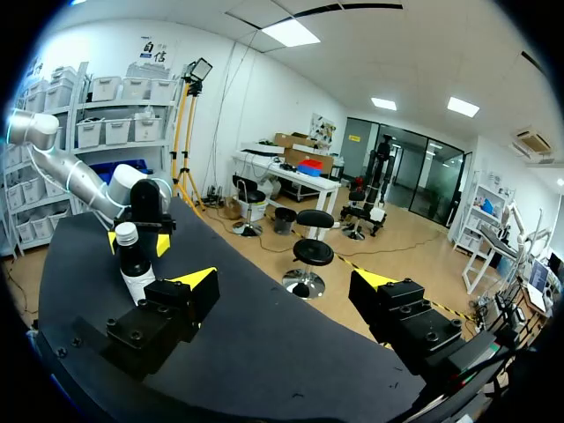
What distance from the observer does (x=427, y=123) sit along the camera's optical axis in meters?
3.374

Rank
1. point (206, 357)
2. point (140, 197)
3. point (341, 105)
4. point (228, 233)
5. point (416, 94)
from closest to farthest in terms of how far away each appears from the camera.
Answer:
point (206, 357) < point (140, 197) < point (228, 233) < point (416, 94) < point (341, 105)

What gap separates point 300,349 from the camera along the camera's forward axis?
0.929ft

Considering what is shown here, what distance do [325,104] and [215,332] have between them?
4.904 m

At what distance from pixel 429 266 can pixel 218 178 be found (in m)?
3.411

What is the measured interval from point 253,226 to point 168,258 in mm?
1811

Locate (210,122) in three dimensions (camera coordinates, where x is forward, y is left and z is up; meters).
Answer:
(2.241, 1.077, 1.241)

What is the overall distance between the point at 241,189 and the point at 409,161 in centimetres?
469.5

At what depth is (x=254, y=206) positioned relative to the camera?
227.0 centimetres

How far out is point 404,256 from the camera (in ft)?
7.098

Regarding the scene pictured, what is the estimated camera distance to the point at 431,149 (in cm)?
371.2

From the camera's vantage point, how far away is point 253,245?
192.3cm

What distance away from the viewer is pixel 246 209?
234.1cm

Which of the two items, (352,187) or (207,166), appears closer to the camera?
(207,166)

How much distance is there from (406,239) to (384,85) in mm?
2851

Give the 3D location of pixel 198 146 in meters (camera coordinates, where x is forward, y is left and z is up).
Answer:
(2.266, 1.225, 0.898)

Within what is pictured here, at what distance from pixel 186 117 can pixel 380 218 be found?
10.430 feet

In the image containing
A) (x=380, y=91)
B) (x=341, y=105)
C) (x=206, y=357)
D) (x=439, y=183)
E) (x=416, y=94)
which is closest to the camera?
(x=206, y=357)

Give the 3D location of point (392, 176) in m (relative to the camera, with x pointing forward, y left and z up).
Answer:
(4.629, -3.013, 0.989)

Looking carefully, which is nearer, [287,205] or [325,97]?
[287,205]

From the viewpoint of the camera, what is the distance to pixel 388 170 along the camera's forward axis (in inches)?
101.50

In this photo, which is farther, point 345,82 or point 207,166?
point 345,82

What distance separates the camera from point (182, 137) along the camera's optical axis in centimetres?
198.3
